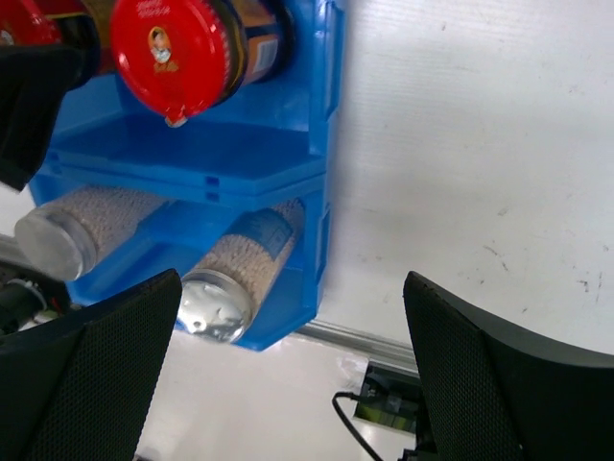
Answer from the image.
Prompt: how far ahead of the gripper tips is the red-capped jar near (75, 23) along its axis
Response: approx. 15.0 cm

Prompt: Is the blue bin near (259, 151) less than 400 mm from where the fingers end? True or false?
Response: true

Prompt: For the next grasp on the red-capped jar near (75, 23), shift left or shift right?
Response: left

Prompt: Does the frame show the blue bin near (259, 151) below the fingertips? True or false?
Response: false

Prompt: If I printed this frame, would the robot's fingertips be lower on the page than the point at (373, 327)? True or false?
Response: false

